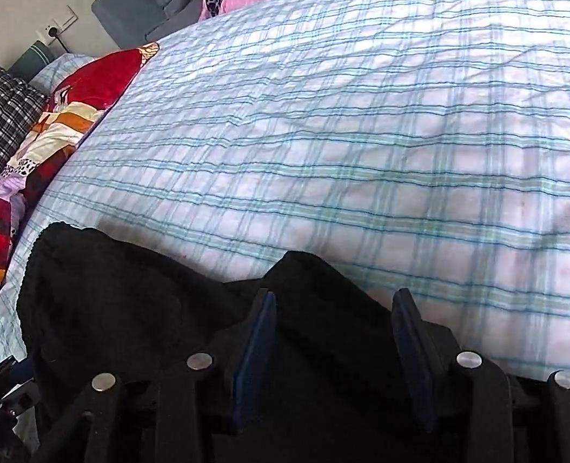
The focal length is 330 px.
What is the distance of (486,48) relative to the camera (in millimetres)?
225

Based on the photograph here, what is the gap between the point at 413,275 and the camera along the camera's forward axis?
16.5 cm

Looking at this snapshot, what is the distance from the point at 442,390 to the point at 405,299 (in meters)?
0.045

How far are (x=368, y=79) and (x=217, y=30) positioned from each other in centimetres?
39.6

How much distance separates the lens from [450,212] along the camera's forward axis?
6.67 inches

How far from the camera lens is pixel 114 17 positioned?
1.014 meters

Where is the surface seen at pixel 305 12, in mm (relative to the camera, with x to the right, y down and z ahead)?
(20, -317, 407)

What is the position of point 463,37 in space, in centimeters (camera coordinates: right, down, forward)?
(16.7, -18.9, 24.7)

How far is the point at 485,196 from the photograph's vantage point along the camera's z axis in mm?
162

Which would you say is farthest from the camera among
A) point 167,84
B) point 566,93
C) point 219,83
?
point 167,84

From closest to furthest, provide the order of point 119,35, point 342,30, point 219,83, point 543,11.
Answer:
point 543,11
point 342,30
point 219,83
point 119,35

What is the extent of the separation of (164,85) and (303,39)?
27.8cm

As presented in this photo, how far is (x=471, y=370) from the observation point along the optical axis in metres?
0.068

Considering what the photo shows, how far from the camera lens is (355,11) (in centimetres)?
35.1

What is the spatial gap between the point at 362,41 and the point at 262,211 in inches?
9.16

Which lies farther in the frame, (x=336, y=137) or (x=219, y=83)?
(x=219, y=83)

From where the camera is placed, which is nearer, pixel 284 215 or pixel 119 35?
pixel 284 215

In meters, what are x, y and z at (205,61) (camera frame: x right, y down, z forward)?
(-0.140, -0.277, 0.491)

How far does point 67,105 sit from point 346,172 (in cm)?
71.3

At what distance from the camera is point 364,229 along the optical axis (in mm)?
193

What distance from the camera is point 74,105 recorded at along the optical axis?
1.932ft

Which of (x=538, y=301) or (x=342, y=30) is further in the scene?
(x=342, y=30)

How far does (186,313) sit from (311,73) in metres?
0.272
